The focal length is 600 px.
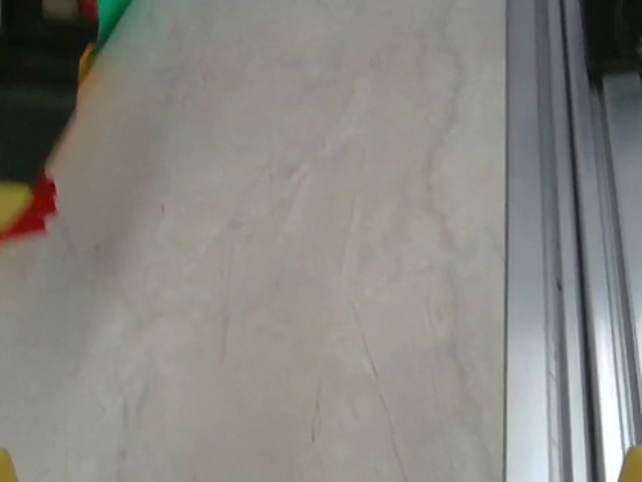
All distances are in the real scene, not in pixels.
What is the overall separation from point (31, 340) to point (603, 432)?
346 mm

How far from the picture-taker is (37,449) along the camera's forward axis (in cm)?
34.6

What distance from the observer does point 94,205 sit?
456mm

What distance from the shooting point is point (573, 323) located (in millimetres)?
307

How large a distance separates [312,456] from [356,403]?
3.5 cm

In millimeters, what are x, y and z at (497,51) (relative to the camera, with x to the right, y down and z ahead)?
(126, -135, 432)

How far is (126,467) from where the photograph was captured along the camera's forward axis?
0.324 meters

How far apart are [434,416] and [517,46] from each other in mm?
282

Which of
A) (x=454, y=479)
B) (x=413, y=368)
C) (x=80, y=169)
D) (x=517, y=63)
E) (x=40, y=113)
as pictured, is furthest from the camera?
(x=80, y=169)

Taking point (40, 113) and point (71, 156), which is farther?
point (71, 156)

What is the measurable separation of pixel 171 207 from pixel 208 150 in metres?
0.055

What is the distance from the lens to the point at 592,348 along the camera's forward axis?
0.296 m

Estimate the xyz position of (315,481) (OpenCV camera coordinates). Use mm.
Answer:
(-3, 118, 292)

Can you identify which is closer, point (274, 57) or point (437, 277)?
point (437, 277)

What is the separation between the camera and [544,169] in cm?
36.9

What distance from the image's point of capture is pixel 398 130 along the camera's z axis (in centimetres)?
41.4

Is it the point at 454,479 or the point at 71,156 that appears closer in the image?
the point at 454,479

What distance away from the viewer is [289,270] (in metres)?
0.370

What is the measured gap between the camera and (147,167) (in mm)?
464

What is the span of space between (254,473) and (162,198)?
0.219 metres

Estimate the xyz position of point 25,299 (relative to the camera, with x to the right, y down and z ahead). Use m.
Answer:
(-0.209, 0.041, 0.419)

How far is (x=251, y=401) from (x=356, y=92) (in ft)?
0.792

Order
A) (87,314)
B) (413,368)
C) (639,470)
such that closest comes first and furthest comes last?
(639,470) → (413,368) → (87,314)
